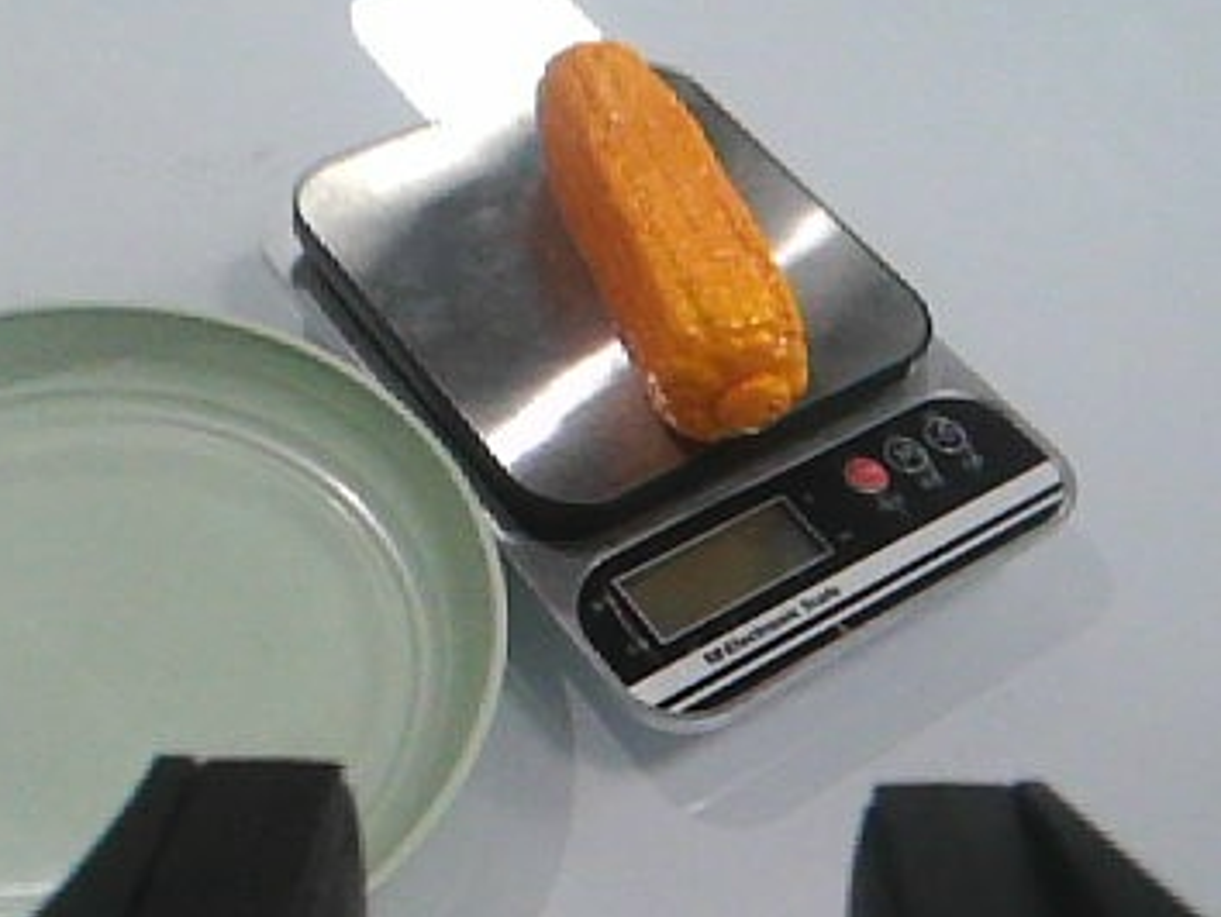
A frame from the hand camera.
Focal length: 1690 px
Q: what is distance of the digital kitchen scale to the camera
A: 16in
